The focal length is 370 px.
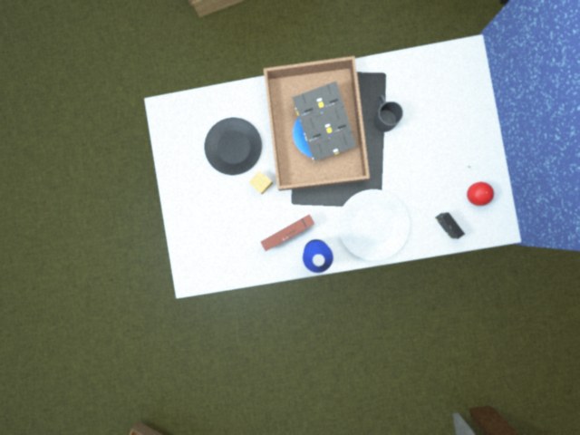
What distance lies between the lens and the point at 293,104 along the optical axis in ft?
4.255

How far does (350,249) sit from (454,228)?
0.336m

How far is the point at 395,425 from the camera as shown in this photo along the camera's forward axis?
6.981 ft

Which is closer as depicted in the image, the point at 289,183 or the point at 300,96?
the point at 300,96

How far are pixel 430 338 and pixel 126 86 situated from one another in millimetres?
2307

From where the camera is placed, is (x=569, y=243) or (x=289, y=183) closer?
(x=569, y=243)

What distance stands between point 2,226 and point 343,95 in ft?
7.240

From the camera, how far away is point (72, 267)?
7.345 feet

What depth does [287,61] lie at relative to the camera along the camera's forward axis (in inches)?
86.50

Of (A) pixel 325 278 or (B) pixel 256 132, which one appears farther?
(A) pixel 325 278

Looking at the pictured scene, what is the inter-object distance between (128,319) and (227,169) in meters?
1.410

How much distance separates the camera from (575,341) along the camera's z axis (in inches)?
82.17

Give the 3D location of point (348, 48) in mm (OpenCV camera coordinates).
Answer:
(340, -984, 2181)

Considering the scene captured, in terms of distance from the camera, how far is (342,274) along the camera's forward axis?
215.8 cm

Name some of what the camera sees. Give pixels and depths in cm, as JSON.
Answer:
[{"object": "plate", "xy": [373, 225], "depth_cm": 127.5}, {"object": "bottle", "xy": [317, 256], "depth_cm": 97.8}, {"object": "cube", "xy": [260, 182], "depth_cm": 124.6}]

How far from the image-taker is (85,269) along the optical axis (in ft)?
7.332

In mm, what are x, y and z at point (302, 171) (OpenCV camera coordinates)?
(42, -158, 1291)

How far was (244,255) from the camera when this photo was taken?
130.1cm
